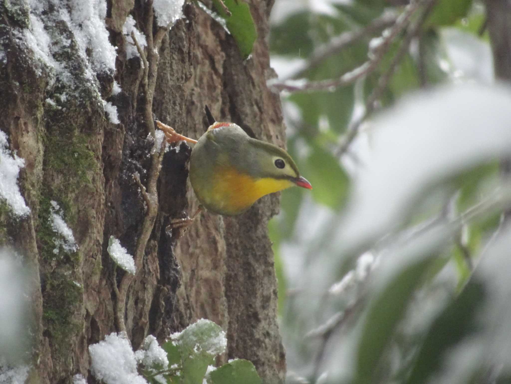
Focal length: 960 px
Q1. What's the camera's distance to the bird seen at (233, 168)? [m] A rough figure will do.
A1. 0.51

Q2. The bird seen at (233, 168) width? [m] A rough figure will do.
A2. 0.05

